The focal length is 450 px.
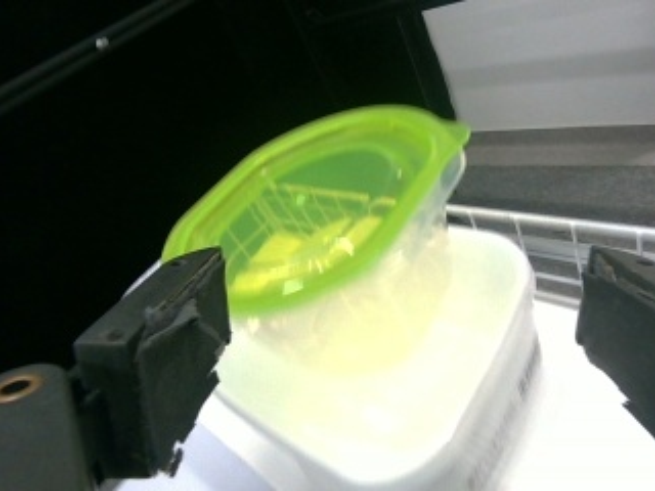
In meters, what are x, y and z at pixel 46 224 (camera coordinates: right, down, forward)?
(-0.603, -0.047, 1.010)

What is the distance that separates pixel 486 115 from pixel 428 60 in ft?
1.080

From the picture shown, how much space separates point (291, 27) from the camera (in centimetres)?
130.8

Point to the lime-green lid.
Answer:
(328,219)

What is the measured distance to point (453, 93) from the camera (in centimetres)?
176.0

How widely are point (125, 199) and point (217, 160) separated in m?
0.265

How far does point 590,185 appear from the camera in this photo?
1409 mm

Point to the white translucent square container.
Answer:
(414,408)

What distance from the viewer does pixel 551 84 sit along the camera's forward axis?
1499 millimetres

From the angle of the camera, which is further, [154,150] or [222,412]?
[154,150]

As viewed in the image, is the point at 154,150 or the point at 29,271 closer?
the point at 29,271

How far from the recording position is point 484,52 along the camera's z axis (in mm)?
1548

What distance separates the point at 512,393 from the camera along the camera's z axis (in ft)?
0.542

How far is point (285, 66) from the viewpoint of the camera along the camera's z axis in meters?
1.329

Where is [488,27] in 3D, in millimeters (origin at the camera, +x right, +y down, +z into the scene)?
(551, -746, 1471)

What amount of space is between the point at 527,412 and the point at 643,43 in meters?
1.517

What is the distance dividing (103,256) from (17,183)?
0.229 m

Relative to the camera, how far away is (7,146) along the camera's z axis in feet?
3.108
